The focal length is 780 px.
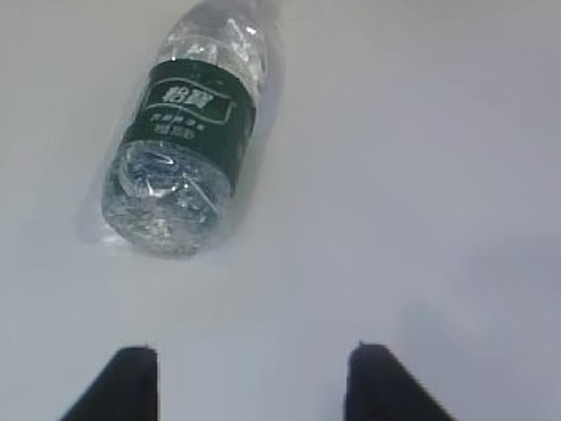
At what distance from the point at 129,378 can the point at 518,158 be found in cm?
34.4

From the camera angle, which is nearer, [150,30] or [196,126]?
[196,126]

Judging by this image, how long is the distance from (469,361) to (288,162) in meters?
0.139

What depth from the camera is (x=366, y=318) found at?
1.215 feet

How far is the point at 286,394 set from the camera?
0.354 m

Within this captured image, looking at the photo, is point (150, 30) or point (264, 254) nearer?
point (264, 254)

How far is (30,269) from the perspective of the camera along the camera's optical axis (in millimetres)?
400

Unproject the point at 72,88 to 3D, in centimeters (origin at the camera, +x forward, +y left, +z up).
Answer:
(46.6, 12.6, 7.4)

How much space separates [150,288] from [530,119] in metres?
0.219

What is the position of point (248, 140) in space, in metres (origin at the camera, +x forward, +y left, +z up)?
(0.430, 0.018, 0.039)

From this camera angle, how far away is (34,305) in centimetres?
38.8

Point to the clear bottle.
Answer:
(186, 126)

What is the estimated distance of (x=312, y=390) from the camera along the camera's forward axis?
354 mm

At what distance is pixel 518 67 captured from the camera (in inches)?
17.54

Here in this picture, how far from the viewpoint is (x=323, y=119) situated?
43.6 centimetres

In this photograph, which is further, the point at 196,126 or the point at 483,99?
the point at 483,99

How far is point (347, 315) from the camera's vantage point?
37.2cm

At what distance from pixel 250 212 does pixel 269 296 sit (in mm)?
50
